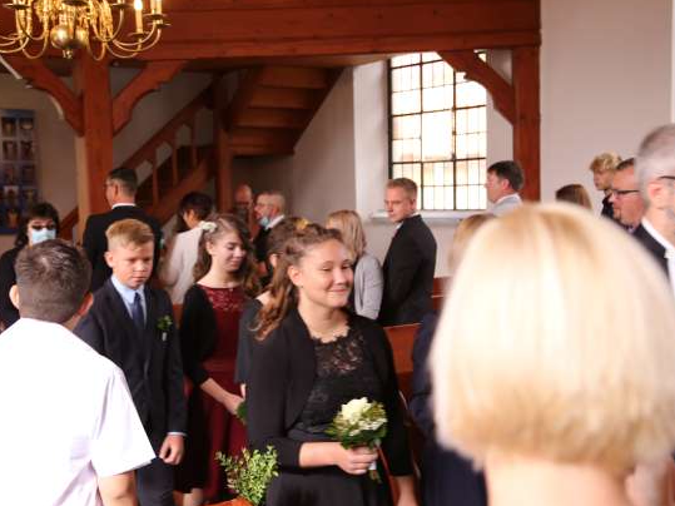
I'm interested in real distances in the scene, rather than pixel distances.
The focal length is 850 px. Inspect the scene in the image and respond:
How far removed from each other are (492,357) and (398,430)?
1946 mm

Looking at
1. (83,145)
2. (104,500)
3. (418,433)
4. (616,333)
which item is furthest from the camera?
(83,145)

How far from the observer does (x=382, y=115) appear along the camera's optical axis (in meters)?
12.1

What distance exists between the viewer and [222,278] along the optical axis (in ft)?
14.4

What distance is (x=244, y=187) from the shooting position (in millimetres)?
10044

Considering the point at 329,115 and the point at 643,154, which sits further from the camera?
the point at 329,115

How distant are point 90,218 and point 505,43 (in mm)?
4956

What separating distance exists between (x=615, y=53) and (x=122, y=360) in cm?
640

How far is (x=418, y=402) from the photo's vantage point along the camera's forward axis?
2.76 m

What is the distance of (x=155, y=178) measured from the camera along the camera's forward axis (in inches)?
464

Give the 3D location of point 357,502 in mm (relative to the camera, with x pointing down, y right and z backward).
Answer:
(841, 67, -2863)

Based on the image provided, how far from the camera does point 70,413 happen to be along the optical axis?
2173 millimetres

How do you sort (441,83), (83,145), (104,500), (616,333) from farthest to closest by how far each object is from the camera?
(441,83) → (83,145) → (104,500) → (616,333)

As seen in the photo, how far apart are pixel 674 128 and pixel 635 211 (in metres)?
1.30

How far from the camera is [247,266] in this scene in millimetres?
4454

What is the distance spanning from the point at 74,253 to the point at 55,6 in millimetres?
3377

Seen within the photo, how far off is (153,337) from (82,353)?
160 centimetres

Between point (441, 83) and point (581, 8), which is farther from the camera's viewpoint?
point (441, 83)

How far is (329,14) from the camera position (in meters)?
8.87

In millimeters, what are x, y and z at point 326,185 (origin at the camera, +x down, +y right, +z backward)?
(-991, -167, -12589)

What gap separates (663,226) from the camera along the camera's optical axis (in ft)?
8.35

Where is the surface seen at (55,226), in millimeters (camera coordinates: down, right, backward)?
(-186, -1942, -5858)

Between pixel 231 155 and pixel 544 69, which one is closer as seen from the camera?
pixel 544 69
